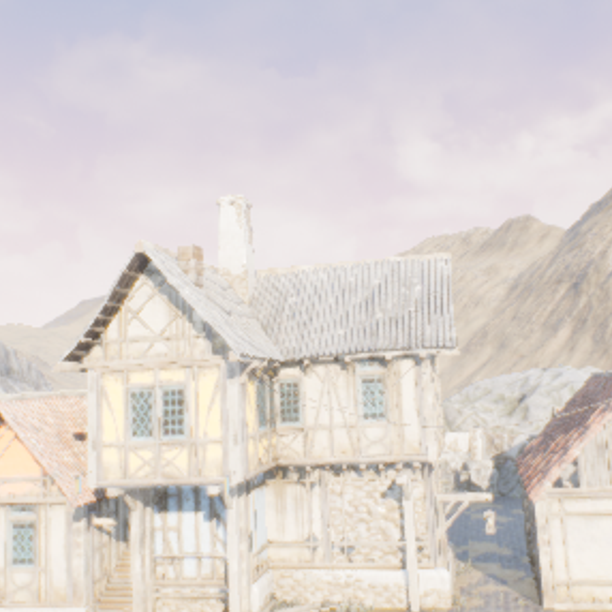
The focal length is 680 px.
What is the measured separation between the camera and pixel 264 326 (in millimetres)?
20901

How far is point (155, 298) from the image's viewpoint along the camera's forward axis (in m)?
17.9

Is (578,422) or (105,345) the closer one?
(105,345)

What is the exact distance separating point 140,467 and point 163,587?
12.6 feet

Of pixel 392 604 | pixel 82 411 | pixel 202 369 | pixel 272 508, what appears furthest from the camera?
pixel 82 411

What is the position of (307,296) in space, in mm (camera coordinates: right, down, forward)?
(66, -298, 21472)

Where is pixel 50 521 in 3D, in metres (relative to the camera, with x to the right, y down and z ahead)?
(-7.32, 6.19, 20.27)

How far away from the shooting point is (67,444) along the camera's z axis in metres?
21.0

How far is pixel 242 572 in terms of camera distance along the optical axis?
727 inches

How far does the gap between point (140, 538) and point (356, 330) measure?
8115 millimetres

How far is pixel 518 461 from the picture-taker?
2420cm

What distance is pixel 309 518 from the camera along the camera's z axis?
66.1 ft

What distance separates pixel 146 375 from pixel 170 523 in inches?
183

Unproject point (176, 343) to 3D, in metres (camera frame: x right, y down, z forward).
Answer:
(-3.28, 0.96, 17.68)

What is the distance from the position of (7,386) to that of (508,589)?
36.2m

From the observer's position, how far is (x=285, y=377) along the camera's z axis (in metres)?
20.1

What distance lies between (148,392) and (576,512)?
38.6 ft

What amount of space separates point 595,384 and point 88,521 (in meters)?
16.4

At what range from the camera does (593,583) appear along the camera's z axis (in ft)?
59.1

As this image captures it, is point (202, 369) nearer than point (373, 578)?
Yes

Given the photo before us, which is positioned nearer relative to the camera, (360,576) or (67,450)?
(360,576)

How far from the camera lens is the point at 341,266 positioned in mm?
22033

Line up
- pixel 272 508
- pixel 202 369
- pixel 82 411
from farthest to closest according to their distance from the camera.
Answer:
pixel 82 411, pixel 272 508, pixel 202 369
